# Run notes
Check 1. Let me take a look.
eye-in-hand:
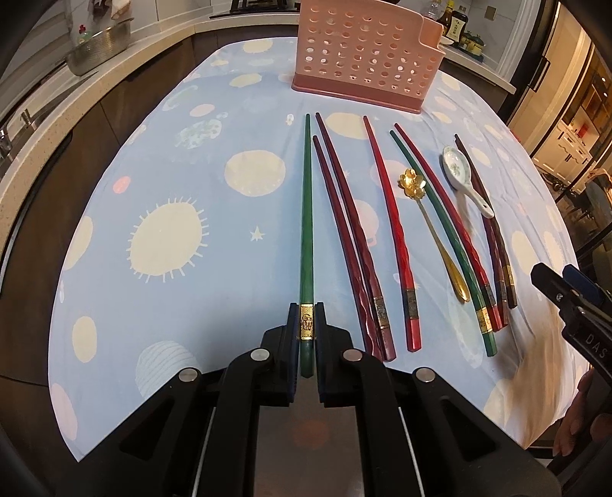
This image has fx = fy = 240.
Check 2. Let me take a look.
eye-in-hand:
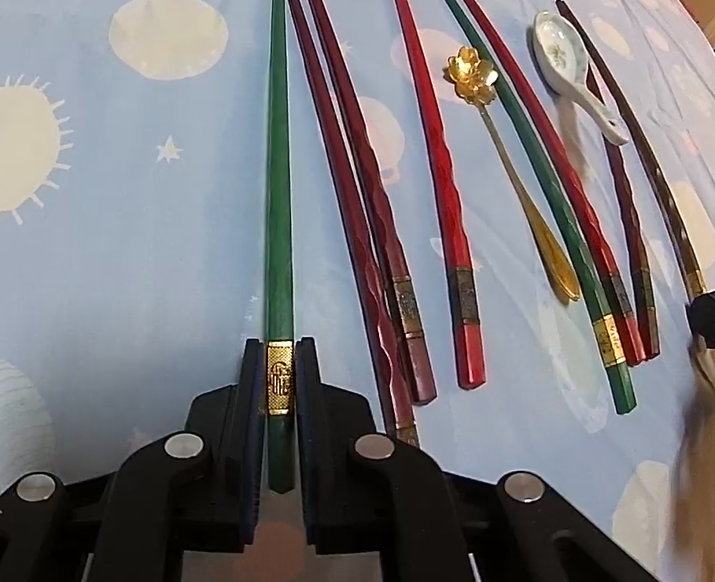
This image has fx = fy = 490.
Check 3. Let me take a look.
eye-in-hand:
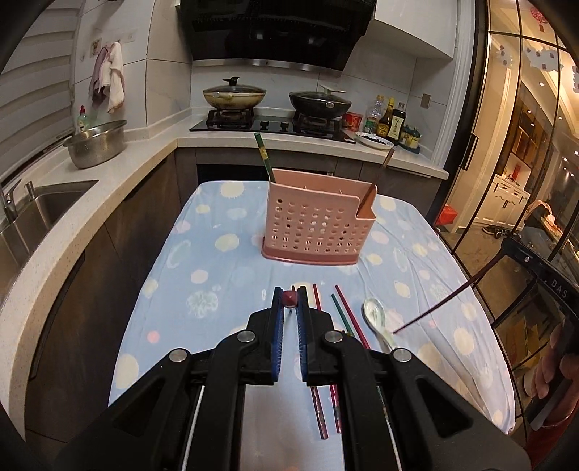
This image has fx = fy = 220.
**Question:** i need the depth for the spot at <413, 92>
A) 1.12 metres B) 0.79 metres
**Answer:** A) 1.12 metres

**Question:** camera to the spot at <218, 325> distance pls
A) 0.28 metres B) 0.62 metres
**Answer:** A) 0.28 metres

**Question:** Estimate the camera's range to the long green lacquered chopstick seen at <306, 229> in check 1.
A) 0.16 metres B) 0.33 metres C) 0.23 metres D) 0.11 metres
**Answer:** A) 0.16 metres

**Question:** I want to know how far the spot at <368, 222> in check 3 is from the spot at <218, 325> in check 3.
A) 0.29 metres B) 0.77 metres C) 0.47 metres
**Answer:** A) 0.29 metres

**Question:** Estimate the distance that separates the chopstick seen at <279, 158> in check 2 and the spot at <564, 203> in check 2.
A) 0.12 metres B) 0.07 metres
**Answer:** A) 0.12 metres

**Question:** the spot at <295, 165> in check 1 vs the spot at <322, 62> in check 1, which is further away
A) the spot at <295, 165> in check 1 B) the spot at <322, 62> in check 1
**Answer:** B) the spot at <322, 62> in check 1

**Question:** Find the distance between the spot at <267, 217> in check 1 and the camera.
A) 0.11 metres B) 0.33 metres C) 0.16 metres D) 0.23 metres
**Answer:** C) 0.16 metres

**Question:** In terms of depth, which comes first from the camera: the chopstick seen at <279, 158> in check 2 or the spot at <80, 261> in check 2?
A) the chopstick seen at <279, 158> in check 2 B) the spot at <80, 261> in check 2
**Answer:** B) the spot at <80, 261> in check 2

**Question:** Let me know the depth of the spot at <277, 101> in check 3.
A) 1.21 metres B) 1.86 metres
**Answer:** A) 1.21 metres

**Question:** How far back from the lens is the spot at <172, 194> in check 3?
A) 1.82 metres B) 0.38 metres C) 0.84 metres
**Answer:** C) 0.84 metres

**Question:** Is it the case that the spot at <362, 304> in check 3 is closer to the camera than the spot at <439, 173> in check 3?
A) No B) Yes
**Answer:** B) Yes

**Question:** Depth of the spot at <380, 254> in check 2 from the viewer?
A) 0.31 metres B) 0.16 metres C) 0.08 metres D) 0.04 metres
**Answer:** B) 0.16 metres

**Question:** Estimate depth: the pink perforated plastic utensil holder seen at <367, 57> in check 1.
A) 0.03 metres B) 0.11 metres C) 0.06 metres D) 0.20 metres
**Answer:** D) 0.20 metres

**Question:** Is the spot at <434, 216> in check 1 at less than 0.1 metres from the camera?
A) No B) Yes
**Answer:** A) No

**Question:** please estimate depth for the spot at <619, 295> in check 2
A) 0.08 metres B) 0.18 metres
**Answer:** B) 0.18 metres

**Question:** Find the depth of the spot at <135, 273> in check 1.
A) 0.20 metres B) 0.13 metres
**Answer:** B) 0.13 metres

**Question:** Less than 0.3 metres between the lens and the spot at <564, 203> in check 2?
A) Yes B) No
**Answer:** A) Yes

